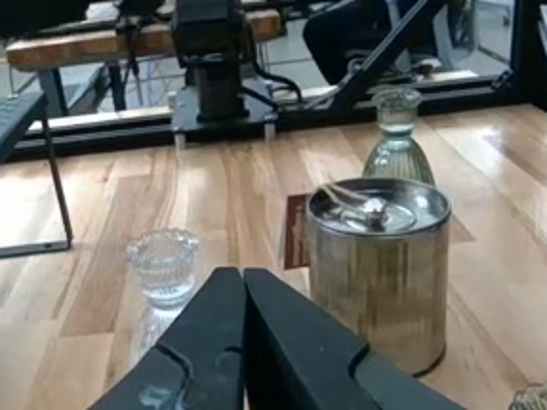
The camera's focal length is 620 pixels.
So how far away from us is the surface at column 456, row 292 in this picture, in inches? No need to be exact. 17 in
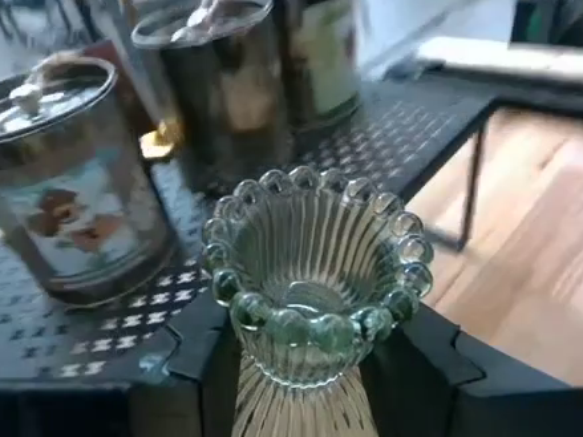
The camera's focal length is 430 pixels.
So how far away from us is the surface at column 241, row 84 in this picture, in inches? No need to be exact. 9 in
